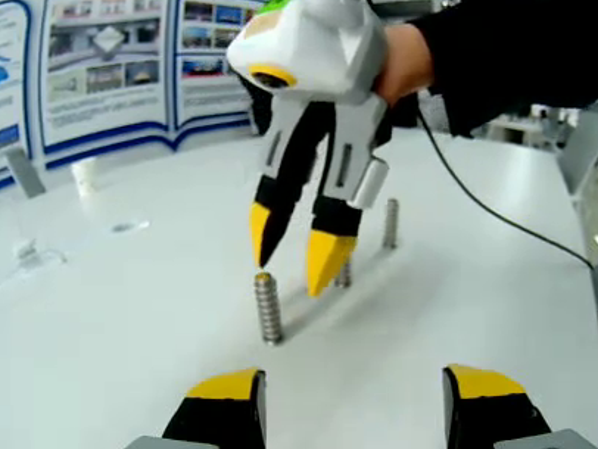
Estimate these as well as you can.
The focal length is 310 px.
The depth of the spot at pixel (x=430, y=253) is 33.2 cm.
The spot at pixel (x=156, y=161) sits 95.0 cm from the camera.
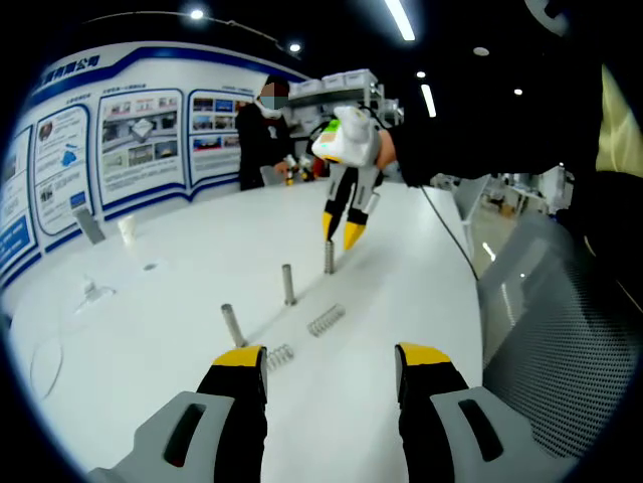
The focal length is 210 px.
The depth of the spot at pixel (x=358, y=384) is 16.7 cm.
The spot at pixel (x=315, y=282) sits 33.0 cm from the camera.
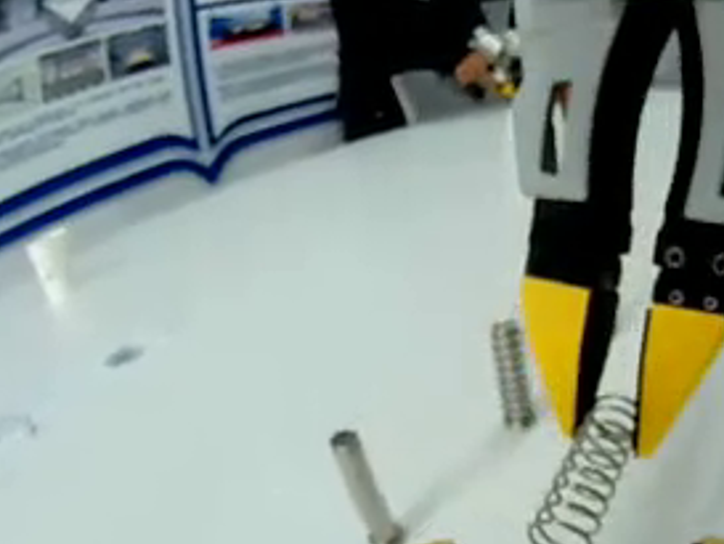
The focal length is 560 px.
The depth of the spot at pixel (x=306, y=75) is 249.3 cm.
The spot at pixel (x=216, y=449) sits 31.7 cm from the camera.
